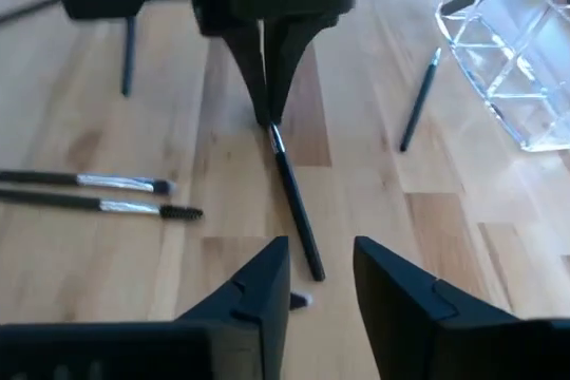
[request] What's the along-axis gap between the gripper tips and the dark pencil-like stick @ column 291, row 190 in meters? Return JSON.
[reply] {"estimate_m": 0.098}
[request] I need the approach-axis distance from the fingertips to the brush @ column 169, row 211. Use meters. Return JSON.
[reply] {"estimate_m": 0.077}
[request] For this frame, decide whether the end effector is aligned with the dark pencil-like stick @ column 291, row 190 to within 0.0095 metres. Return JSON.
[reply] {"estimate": false}
